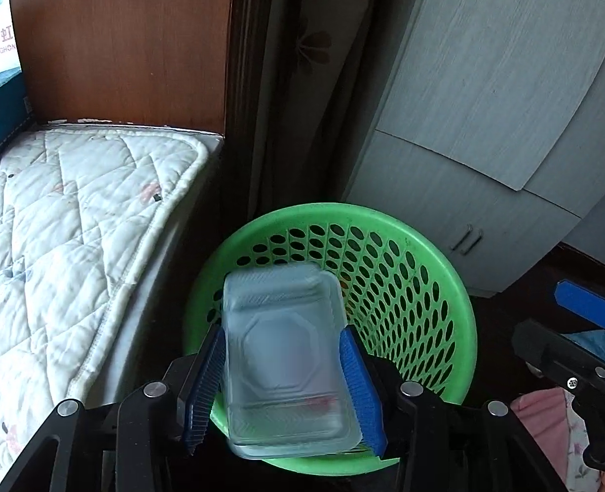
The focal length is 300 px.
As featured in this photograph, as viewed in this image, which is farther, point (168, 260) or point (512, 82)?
point (512, 82)

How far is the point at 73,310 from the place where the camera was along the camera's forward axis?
16.4 cm

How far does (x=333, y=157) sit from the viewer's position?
0.739 m

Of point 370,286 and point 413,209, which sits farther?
point 413,209

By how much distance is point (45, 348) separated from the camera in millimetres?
142

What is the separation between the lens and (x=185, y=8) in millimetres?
194

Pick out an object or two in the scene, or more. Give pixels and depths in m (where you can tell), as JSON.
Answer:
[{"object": "dark wooden post", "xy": [251, 68], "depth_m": 0.280}, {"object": "green perforated basket", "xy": [419, 266], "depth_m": 0.320}, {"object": "grey-white wardrobe", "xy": [503, 118], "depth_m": 0.431}, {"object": "quilted window-seat mattress", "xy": [10, 266]}, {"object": "clear plastic food container", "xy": [286, 360]}]

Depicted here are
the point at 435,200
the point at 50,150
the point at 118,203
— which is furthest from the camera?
the point at 435,200

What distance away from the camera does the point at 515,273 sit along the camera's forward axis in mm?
812

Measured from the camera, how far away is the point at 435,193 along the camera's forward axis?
61.6 cm

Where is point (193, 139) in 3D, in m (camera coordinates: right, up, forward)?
(-0.110, 0.111, 0.286)

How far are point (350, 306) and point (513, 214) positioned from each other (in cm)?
52.1

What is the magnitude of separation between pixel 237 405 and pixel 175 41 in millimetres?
296

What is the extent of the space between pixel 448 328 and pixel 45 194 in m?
0.428

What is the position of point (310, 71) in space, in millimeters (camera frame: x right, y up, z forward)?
(20, 337, 518)

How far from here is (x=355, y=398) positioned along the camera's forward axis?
0.092 m

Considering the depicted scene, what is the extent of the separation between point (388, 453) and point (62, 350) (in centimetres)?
19.9

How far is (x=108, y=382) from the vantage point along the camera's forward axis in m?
0.151
